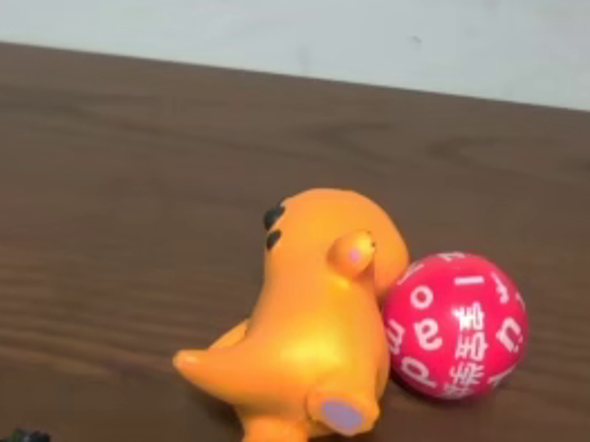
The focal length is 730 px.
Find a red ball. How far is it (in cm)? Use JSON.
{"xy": [452, 321], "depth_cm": 29.1}
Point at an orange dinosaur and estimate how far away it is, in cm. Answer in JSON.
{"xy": [299, 339], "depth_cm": 25.8}
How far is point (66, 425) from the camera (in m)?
0.291
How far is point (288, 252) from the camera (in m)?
0.308
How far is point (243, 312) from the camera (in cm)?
36.0
